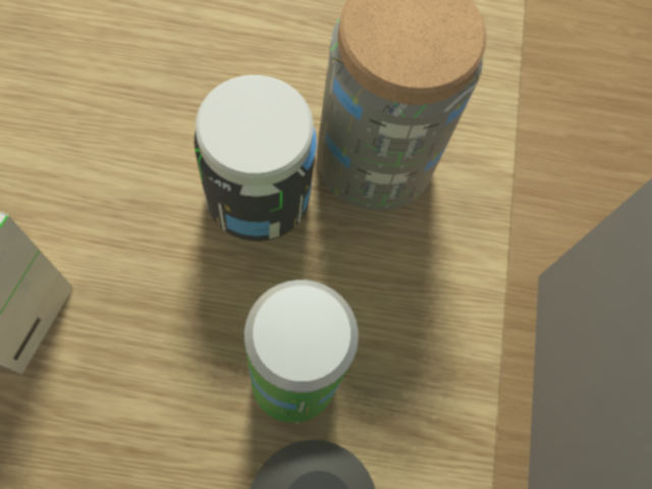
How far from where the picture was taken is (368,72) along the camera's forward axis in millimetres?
354

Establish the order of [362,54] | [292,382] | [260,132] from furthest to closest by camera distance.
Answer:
[260,132] → [362,54] → [292,382]

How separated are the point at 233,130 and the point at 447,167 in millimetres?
182

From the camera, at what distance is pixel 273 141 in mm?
393

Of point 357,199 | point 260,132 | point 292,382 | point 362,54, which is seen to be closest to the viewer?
point 292,382

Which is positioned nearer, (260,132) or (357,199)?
(260,132)

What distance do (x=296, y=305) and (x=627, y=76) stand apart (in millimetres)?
1429

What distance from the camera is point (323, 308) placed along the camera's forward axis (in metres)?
0.325

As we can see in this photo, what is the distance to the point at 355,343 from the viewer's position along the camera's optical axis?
1.060 feet

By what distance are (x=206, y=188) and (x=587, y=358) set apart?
0.803 metres

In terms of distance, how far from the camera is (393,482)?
42.8cm

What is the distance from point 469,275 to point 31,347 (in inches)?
11.36

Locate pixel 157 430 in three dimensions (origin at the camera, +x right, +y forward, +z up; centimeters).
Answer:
(-10.4, 42.9, -11.5)

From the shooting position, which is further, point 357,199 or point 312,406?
point 357,199

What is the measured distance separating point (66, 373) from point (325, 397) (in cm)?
17.9

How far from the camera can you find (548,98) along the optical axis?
4.882 feet

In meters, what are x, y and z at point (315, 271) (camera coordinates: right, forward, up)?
(-0.007, 0.473, -0.018)

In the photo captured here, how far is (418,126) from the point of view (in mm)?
379

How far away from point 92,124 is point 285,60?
151mm

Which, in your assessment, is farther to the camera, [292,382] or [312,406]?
[312,406]

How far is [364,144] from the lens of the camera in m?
0.406

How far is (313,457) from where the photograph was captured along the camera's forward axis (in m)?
0.328

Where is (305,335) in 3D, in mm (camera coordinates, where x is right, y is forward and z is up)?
(-10, 320, -42)
